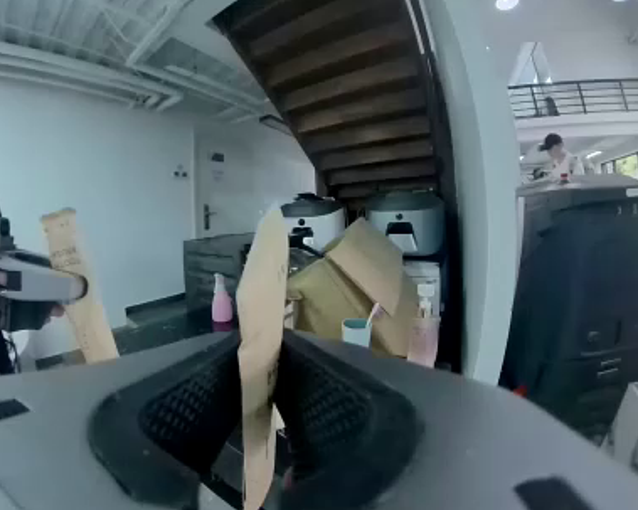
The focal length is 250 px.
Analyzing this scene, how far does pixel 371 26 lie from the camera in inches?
52.51

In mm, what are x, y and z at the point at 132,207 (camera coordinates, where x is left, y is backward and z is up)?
(1889, -2117, 416)

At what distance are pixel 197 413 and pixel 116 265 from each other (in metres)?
2.768

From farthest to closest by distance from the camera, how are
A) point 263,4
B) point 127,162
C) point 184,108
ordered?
point 184,108, point 127,162, point 263,4

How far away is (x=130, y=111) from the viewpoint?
1892mm

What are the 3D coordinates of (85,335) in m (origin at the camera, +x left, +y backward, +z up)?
(0.239, -0.202, -0.101)

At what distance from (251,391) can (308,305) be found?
31.53 inches

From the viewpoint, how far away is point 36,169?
49.23 inches

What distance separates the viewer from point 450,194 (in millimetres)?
2454

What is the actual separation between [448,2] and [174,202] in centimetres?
291.6

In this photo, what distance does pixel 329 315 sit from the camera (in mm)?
864

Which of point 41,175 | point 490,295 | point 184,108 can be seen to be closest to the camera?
point 490,295

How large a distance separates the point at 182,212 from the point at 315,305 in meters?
2.446

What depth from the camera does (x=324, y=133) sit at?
236.2 centimetres

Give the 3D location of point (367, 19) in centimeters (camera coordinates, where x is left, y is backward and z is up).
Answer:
(-40.8, -126.0, 151.6)

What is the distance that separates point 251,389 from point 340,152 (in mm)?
2753

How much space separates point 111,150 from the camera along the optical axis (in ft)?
5.986

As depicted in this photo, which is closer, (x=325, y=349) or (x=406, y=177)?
(x=325, y=349)

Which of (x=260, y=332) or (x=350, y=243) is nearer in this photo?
(x=260, y=332)

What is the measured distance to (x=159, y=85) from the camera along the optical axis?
1.753 m

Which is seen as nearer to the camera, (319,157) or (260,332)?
(260,332)

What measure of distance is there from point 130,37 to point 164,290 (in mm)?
2606

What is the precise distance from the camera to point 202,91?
2066mm
